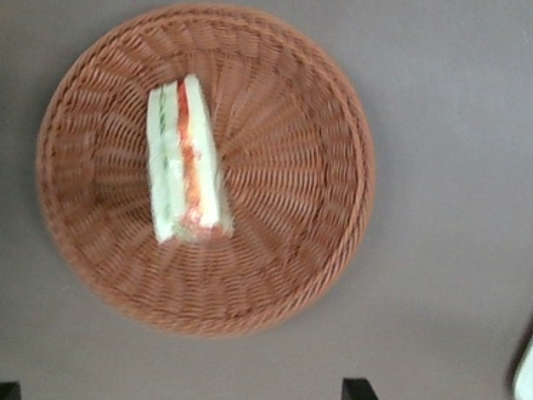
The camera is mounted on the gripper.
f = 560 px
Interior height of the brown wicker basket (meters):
0.04
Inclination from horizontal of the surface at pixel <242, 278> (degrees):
31
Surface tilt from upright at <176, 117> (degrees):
41
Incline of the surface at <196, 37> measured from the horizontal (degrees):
53
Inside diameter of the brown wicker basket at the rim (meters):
0.28
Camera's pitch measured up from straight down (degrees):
13
